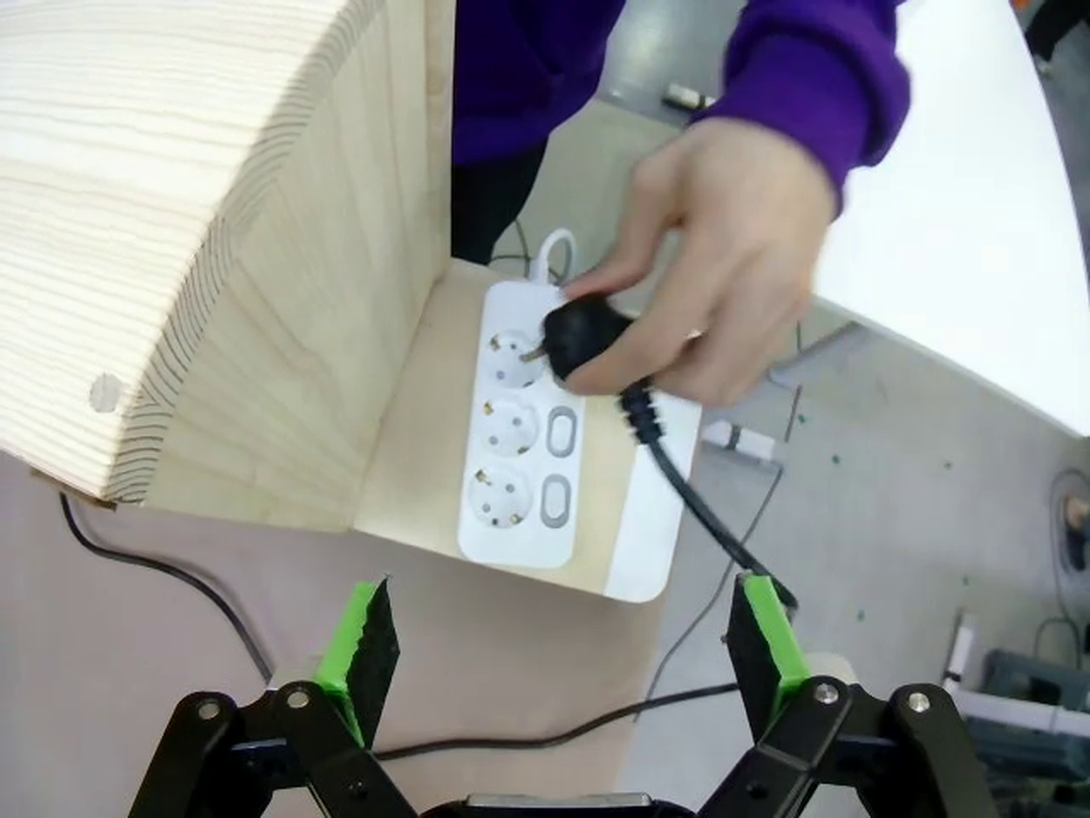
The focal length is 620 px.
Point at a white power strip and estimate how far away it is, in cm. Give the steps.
Location: (523, 452)
Edge pixels: (513, 564), (539, 283)
Size in pixels = √((539 − 513)² + (564 − 283)²) = 282 px
Real size ≈ 17.6 cm
Distance from the camera = focal length × real size / size in pixels = 620 × 17.6 / 282 = 38.7 cm
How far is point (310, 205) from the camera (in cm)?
15.9
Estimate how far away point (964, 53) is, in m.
0.692
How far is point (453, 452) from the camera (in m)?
0.400
